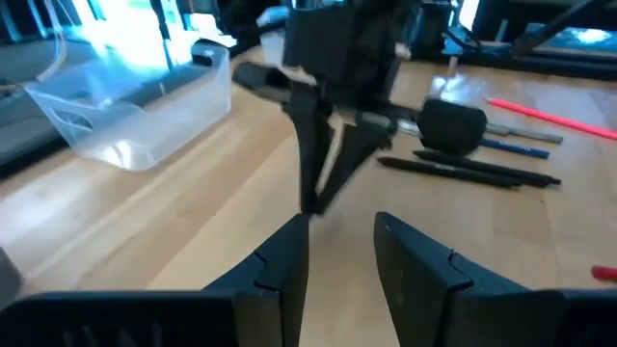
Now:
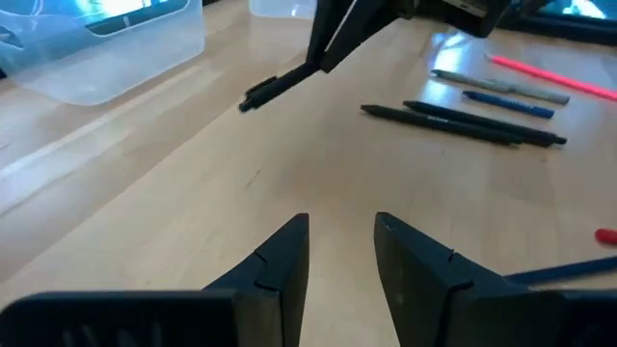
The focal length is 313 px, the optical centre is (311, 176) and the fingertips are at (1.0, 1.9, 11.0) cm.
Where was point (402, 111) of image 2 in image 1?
[413, 161]
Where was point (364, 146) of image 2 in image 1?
[382, 198]
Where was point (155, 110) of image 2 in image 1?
[198, 170]
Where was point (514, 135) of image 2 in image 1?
[513, 178]
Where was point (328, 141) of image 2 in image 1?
[349, 194]
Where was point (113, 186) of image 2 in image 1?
[172, 244]
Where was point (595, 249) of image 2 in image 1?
[592, 283]
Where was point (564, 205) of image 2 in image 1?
[562, 244]
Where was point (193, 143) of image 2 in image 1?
[234, 200]
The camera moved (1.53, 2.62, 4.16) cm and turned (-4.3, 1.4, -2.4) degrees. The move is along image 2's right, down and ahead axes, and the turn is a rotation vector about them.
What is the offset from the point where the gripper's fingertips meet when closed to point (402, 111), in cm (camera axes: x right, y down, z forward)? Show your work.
In image 1: (413, 161)
Lens distortion: small
With the camera's turn undone = (413, 161) rotated by (4.3, -1.4, 2.4) degrees = (406, 142)
Parallax in y = 142 - 111 = 31 px
Pixels from centre = 142 - 176 = -34 px
Depth = (focal length × move down - pixels from centre × move ahead) / parallax = (313 × 2.62 - (-34) × 4.16) / 31 = (820.06 - (-141.44)) / 31 = 961.5 / 31 = 31.0 cm
Right of the camera = (x - centre x) × depth / focal length = (402 - 311) × 31.0 / 313 = 9.0 cm
Down from the camera = (y - centre y) × depth / focal length = (111 - 176) × 31.0 / 313 = -6.4 cm
From the fingertips = (right, down, depth) - fingertips = (9.0, -6.4, 31.0) - (1.0, 1.9, 11.0) = (8.0, -8.3, 20.0) cm
Is that point where the fingertips would close? no
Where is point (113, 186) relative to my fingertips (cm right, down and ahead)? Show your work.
In image 1: (172, 244)
Lens distortion: small
With the camera's turn undone = (172, 244) rotated by (4.3, -1.4, 2.4) degrees = (162, 214)
Parallax in x = 162 - 113 = 49 px
Pixels from centre = 162 - 311 = -149 px
Depth = (focal length × move right - pixels from centre × move ahead) / parallax = (313 × 1.53 - (-149) × 4.16) / 49 = (478.89 - (-619.84)) / 49 = 1098.73 / 49 = 22.4 cm
Right of the camera = (x - centre x) × depth / focal length = (113 - 311) × 22.4 / 313 = -14.2 cm
Down from the camera = (y - centre y) × depth / focal length = (186 - 176) × 22.4 / 313 = 0.7 cm
From the fingertips = (right, down, depth) - fingertips = (-14.2, 0.7, 22.4) - (1.0, 1.9, 11.0) = (-15.2, -1.2, 11.4) cm
Is that point where the fingertips would close? no
